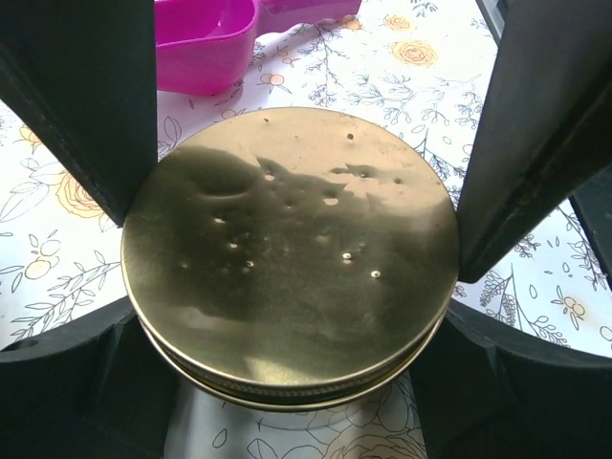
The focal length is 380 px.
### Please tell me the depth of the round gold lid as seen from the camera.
8.2 cm

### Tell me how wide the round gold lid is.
7.6 cm

